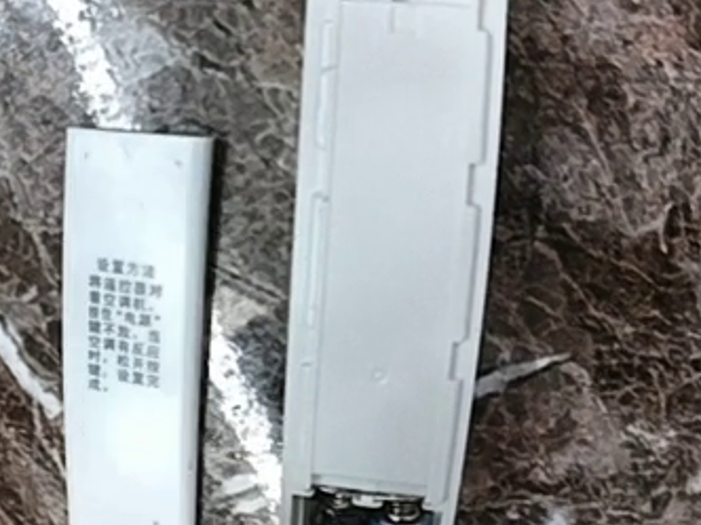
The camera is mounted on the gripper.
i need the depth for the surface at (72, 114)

About 13.0 cm.

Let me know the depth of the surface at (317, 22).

Looks like 10.0 cm.

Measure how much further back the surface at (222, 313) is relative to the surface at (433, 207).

By about 3.2 cm.

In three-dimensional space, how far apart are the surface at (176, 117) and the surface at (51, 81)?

I'd say 2.8 cm.

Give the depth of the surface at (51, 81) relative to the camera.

The surface at (51, 81) sits about 13.0 cm away.

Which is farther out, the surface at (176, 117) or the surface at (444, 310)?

I think the surface at (176, 117).

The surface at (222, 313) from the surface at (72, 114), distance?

4.8 cm

